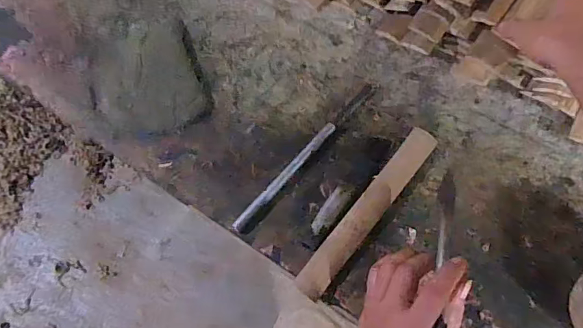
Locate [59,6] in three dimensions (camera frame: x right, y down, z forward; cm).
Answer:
(-33.2, -22.6, 63.9)

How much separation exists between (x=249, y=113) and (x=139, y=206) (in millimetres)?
621

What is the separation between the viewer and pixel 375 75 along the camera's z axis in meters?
0.569

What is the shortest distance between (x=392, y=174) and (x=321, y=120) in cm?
10.8

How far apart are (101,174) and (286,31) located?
70.3cm

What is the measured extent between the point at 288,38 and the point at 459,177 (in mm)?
284

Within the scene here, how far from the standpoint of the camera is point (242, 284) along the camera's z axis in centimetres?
98.5

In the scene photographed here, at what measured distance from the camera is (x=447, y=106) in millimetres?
551

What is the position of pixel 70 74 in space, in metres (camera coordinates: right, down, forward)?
(-0.292, -0.118, 0.590)

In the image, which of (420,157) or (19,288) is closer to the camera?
(420,157)

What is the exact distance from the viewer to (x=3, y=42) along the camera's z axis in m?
0.625

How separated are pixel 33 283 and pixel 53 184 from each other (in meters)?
0.236

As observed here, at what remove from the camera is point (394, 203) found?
500 millimetres

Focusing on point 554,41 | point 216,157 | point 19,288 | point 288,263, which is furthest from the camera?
point 19,288

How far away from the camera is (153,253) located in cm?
104.7

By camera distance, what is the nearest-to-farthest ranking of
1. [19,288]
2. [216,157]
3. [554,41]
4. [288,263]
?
[554,41]
[288,263]
[216,157]
[19,288]

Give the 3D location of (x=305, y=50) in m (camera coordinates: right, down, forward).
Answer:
(0.018, -0.151, 0.590)

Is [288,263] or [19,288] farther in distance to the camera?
[19,288]

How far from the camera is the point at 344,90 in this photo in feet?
1.840

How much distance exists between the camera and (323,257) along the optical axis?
47.1 centimetres

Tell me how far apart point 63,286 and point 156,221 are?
24.4 cm

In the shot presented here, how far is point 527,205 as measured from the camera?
1.631 ft
